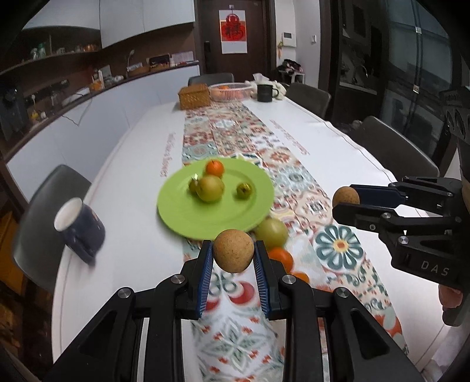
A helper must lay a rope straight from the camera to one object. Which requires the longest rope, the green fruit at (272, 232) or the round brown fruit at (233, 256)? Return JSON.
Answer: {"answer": "the green fruit"}
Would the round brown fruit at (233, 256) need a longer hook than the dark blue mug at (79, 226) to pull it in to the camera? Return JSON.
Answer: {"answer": "no"}
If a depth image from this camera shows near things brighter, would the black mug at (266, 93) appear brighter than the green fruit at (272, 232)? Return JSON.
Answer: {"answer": "no"}
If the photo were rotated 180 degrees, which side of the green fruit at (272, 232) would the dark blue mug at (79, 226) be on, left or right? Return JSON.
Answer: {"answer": "right"}
